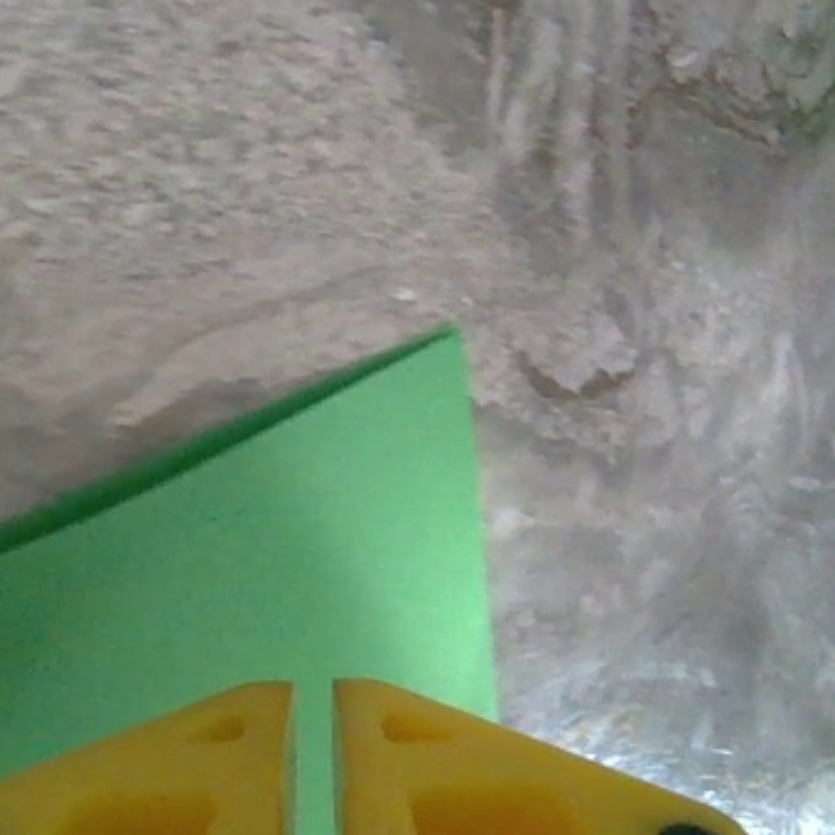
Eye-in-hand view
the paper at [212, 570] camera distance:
12.5 centimeters
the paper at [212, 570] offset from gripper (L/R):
1.3 centimeters left
